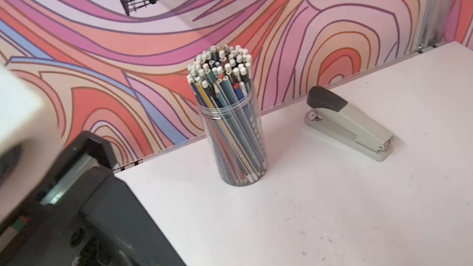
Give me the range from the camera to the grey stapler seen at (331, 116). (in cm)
49.9 cm
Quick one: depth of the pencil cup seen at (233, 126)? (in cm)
42.4 cm
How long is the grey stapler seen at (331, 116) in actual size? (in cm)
14.4 cm
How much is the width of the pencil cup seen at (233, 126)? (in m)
0.076 m
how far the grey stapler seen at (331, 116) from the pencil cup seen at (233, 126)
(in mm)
181 mm
